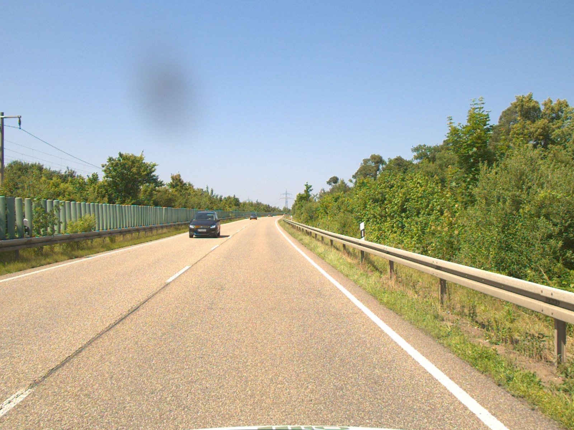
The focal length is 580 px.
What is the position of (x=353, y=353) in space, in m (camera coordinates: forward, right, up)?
(6.43, 0.74, -1.46)

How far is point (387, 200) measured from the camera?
2971 centimetres

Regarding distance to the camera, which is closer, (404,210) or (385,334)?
(385,334)

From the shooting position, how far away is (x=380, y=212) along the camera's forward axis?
30526mm

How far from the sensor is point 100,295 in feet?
35.2

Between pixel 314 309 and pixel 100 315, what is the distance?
3.33 meters

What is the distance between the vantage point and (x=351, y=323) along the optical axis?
8180 mm

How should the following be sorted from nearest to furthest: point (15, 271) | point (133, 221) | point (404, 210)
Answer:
1. point (15, 271)
2. point (404, 210)
3. point (133, 221)

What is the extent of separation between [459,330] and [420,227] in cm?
1625

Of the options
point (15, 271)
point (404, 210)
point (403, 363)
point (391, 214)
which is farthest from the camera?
point (391, 214)

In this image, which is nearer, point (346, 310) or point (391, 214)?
point (346, 310)

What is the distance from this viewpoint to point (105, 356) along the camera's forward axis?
241 inches

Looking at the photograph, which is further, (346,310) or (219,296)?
(219,296)

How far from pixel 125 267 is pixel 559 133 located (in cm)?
5994

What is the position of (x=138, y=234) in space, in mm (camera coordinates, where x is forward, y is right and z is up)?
(35505, -9150, -1146)

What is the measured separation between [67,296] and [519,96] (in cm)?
6820

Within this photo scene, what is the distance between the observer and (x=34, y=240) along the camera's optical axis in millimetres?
18037

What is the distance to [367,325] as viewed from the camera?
8.09 m

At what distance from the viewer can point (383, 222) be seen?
30.4 metres

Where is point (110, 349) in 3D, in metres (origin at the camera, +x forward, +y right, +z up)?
(6.48, -1.99, -1.44)

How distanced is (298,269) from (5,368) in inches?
434

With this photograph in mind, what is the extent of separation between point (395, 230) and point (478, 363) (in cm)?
2244

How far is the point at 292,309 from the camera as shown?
9440mm
